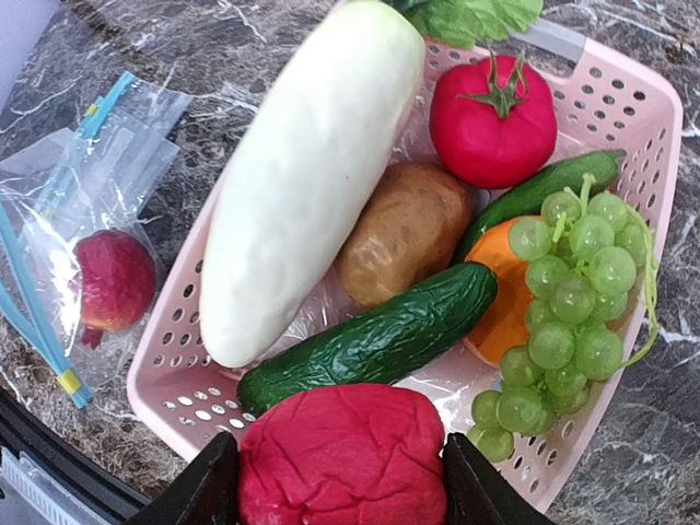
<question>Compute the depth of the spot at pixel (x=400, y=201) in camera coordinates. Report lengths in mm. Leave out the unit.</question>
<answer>183</answer>
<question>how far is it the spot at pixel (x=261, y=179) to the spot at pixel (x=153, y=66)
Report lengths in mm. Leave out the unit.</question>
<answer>314</answer>
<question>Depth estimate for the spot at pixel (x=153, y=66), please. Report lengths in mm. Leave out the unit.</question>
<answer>341</answer>
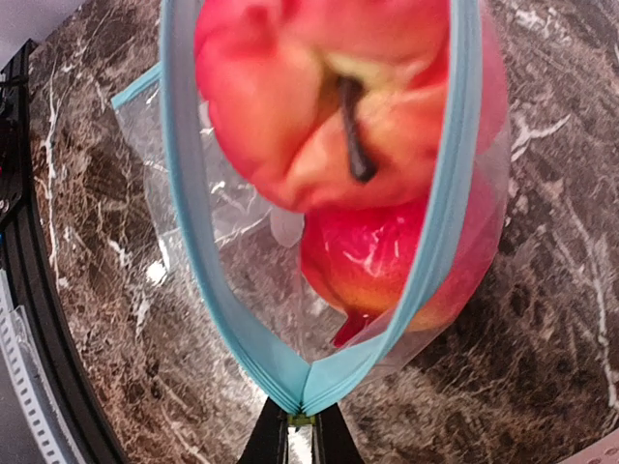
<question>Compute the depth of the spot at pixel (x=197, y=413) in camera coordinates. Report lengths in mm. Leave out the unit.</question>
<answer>188</answer>
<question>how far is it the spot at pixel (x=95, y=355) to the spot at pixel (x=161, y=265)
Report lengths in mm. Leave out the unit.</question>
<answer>97</answer>
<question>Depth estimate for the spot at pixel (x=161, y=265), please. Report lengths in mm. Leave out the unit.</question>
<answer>210</answer>
